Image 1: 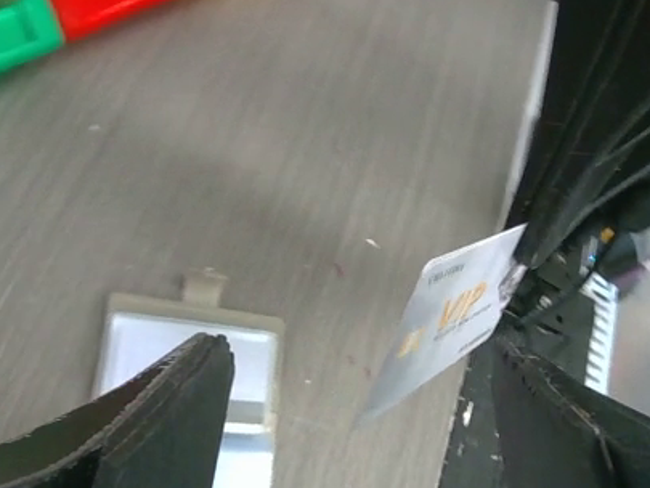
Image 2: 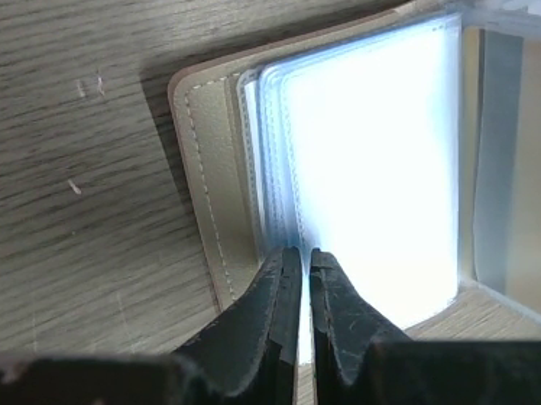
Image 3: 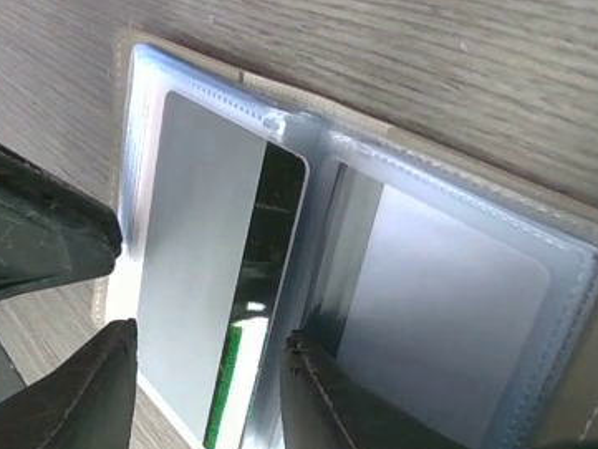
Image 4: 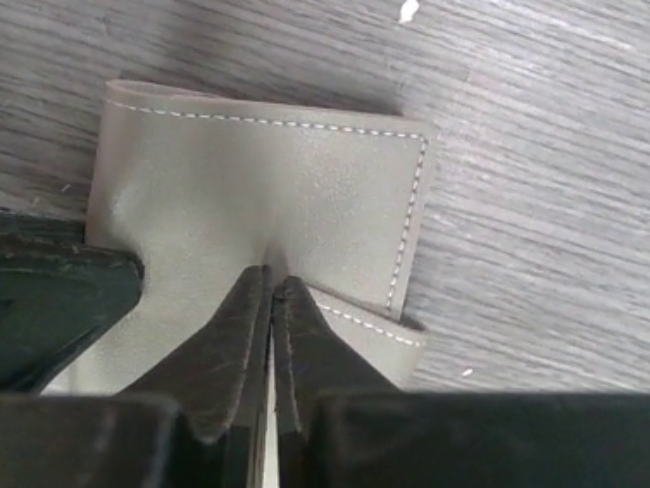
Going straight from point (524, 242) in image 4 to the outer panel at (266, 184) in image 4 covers 7.2 cm.
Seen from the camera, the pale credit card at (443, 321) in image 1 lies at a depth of 17.4 cm.
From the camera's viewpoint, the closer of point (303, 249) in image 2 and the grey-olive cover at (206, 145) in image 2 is the grey-olive cover at (206, 145) in image 2.
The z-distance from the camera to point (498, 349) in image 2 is 3.4 cm.
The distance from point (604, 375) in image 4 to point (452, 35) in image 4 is 10.3 cm.
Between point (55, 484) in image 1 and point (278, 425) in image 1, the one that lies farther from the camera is point (278, 425) in image 1.
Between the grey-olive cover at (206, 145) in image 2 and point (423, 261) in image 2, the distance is 8.1 cm.
